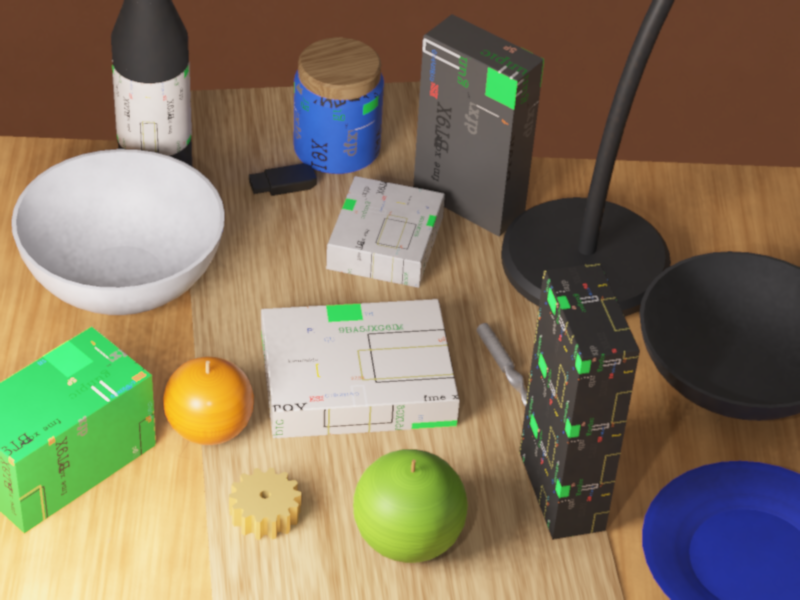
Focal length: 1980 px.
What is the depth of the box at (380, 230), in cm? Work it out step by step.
Actual span ≈ 7.8 cm
Edges: (337, 221), (434, 241)
Span in pixels = √((434 − 337)² + (241 − 221)²) = 99 px
Distance = focal length × actual span / span in pixels = 1980 × 7.8 / 99 = 156.0 cm
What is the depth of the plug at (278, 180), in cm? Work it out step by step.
Actual span ≈ 5.4 cm
Edges: (250, 185), (314, 175)
Span in pixels = √((314 − 250)² + (185 − 175)²) = 65 px
Distance = focal length × actual span / span in pixels = 1980 × 5.4 / 65 = 164.5 cm
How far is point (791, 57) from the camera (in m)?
3.121
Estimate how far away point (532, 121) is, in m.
1.545
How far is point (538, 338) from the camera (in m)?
1.341
